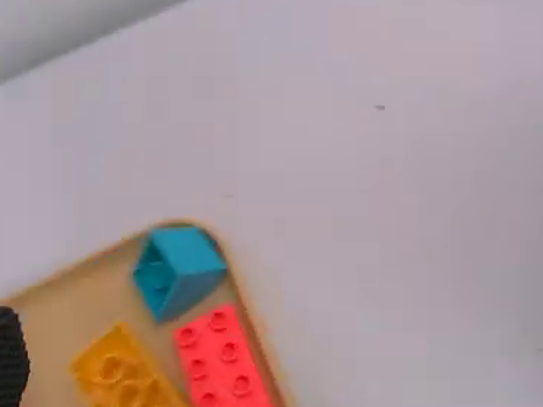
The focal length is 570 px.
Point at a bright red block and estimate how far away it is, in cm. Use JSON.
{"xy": [229, 381], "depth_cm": 25.3}
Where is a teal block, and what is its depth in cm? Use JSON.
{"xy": [180, 271], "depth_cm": 27.0}
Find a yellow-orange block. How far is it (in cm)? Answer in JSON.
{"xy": [132, 400], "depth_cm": 24.6}
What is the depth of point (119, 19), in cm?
46.4
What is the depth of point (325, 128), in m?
0.346
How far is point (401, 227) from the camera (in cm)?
29.6
